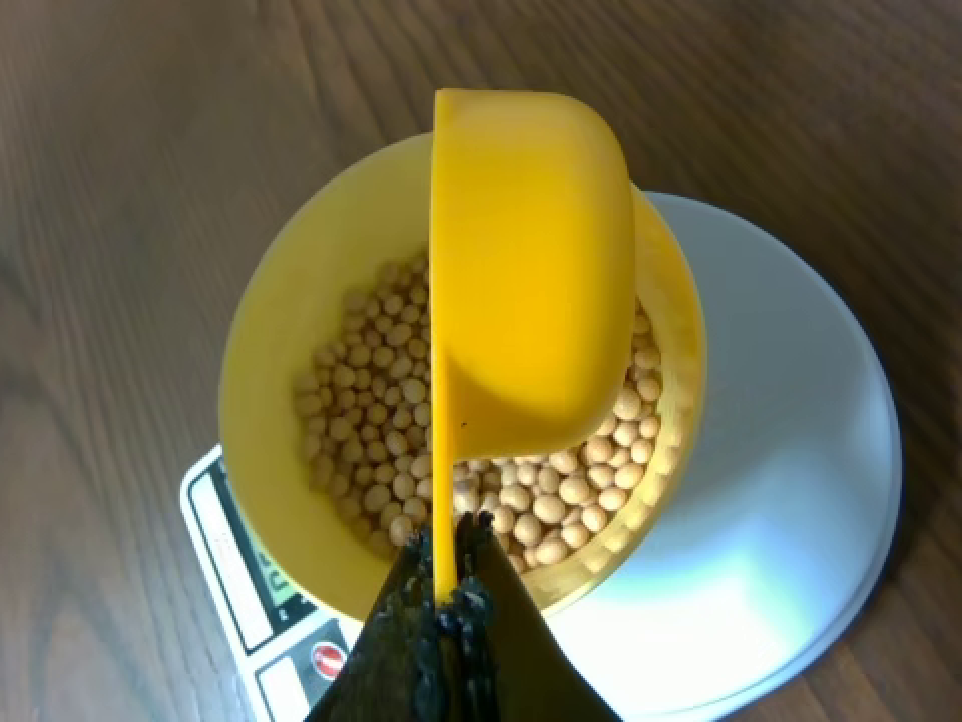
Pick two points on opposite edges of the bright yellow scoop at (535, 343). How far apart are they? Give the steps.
Physical size ≈ 3.2 cm
Edges: (433, 343), (630, 343)
Size in the image = 630 - 433 = 197 px
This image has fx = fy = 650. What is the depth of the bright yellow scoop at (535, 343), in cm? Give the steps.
Distance = focal length × physical size / size in the image = 650 × 3.2 / 197 = 10.6 cm
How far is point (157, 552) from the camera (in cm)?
27.0
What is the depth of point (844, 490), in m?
0.149
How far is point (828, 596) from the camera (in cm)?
14.6
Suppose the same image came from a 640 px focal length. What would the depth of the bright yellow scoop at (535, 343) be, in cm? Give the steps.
Distance = focal length × physical size / size in the image = 640 × 3.2 / 197 = 10.4 cm
